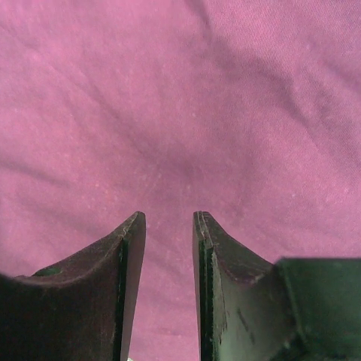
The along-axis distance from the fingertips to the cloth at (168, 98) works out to 6.7 cm.
